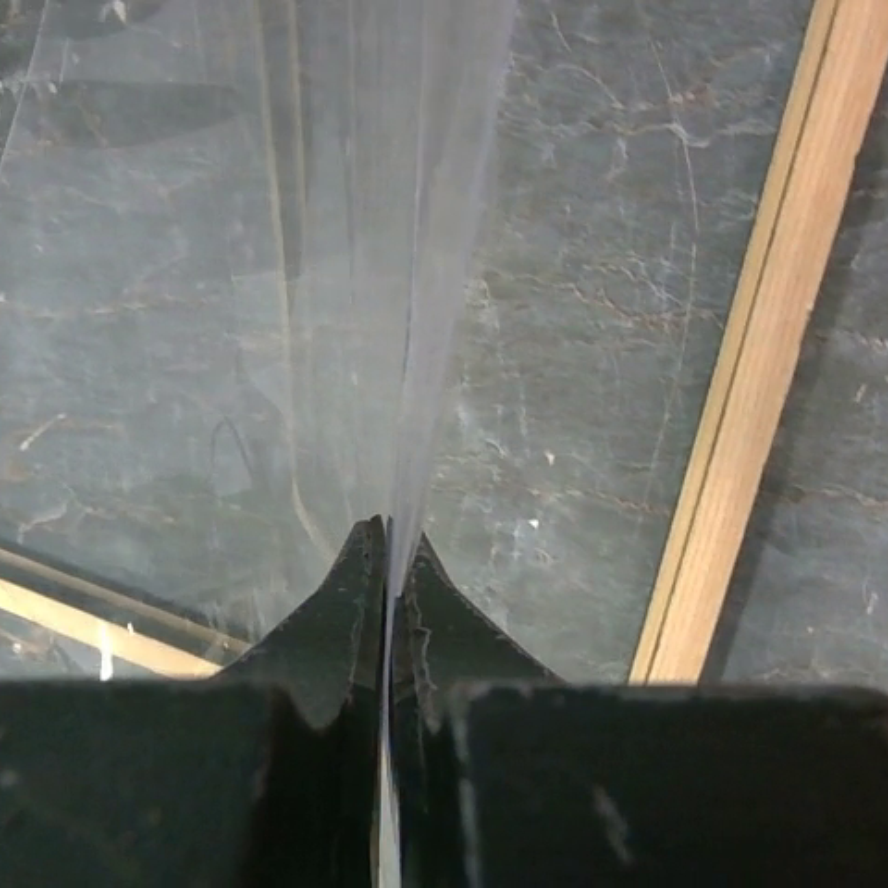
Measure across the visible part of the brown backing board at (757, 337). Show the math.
Real size ≈ 2.1 cm
Edge pixels: (725, 328), (798, 349)
Apparent size = √((798 - 725)² + (349 - 328)²) = 76 px
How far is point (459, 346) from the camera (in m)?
0.269
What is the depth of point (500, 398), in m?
0.268
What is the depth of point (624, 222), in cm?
24.1
